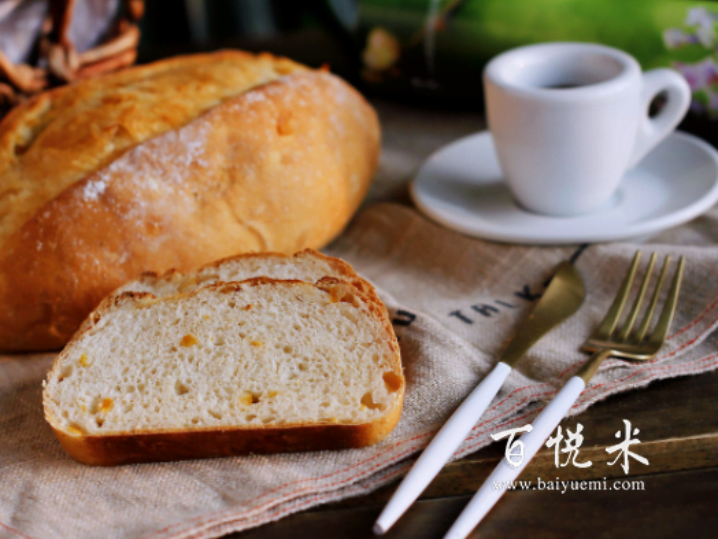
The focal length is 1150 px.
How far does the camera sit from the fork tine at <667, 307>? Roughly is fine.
approximately 43 centimetres

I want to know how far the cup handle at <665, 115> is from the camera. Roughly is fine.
approximately 50 centimetres

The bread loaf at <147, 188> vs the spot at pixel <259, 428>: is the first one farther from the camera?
yes

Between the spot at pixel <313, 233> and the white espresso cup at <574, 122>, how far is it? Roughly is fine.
approximately 12 centimetres

